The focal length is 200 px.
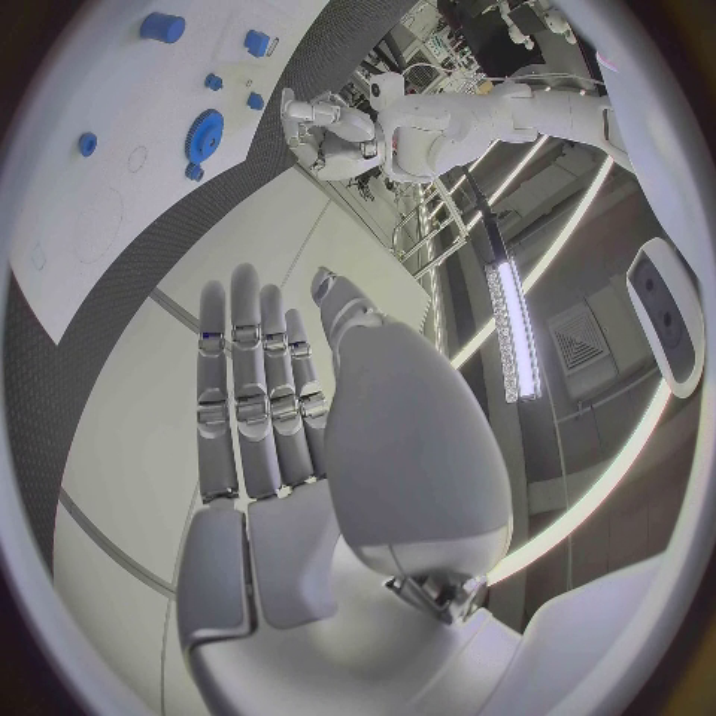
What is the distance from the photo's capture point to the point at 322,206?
3.576ft

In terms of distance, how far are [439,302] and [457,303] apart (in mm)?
370

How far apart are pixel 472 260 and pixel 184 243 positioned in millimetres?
2977

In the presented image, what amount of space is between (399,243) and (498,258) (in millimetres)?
2153

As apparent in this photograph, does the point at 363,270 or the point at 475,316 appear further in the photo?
the point at 475,316

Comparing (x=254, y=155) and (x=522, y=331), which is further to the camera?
(x=522, y=331)

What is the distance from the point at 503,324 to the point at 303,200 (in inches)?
43.69

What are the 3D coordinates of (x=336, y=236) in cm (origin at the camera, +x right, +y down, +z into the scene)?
(-8.7, -57.0, 110.3)

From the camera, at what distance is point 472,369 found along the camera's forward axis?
7.002 ft

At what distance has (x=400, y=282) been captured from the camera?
1230 mm

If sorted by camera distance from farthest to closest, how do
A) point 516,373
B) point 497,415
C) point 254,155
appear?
point 497,415 → point 516,373 → point 254,155

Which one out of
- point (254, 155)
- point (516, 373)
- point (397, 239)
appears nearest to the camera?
point (254, 155)

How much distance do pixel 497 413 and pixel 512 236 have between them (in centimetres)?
239.3

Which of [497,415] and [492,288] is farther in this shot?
[497,415]

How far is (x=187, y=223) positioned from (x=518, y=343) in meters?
0.840

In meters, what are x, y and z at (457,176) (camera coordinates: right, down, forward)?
(1.707, -2.340, 2.490)

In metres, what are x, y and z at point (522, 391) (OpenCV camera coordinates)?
(0.500, 0.079, 0.461)

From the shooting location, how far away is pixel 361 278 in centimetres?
116.7

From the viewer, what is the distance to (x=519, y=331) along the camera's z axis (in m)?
0.490

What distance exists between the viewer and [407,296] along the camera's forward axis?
126.5cm

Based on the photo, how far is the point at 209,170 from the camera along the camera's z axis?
0.697 feet

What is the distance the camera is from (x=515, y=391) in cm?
47.5

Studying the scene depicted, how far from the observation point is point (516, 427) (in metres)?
1.560
